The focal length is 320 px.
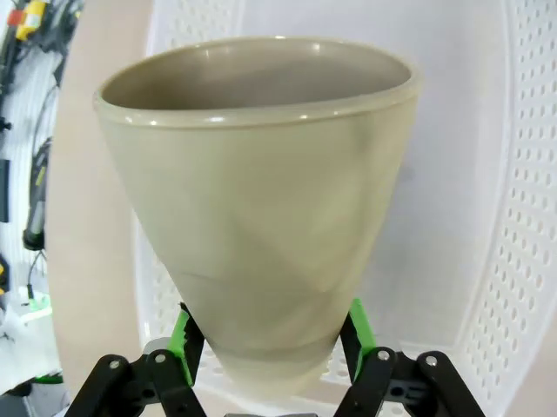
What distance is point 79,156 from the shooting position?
26.5cm

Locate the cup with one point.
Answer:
(262, 200)

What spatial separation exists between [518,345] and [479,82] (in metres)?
0.188

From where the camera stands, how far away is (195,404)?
8.1 centimetres

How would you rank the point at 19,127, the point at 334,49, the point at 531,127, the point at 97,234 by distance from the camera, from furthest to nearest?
1. the point at 19,127
2. the point at 97,234
3. the point at 531,127
4. the point at 334,49

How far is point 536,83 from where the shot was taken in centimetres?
15.1

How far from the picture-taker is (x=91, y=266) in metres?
0.273

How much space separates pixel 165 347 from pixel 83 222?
0.225 m

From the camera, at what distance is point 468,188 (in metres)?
0.176

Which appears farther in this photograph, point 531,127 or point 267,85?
point 531,127

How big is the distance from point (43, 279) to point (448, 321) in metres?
0.682

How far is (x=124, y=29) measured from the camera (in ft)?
0.781

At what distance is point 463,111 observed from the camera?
0.562ft

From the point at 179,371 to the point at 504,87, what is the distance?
24.1 centimetres

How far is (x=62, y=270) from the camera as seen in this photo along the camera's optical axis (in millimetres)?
291

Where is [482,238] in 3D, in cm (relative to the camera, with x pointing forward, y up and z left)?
(17.6, -1.1, -13.1)

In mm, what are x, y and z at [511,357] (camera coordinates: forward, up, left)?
(174, -102, -171)

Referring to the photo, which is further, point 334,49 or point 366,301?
point 366,301
